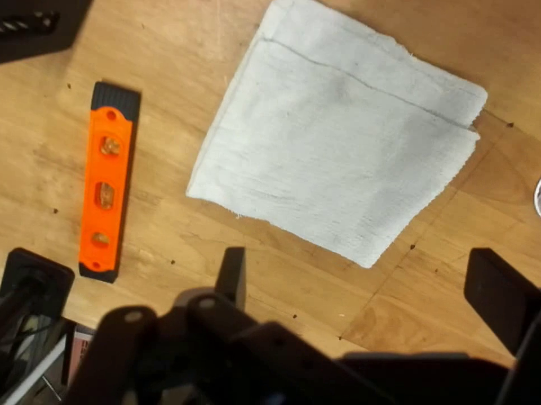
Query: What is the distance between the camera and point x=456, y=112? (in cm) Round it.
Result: 37
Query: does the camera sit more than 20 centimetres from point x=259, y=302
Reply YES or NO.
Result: YES
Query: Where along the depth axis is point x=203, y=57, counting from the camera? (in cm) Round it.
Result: 38
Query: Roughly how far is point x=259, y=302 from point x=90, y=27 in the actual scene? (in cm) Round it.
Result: 34
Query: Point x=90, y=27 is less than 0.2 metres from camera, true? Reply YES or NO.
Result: NO
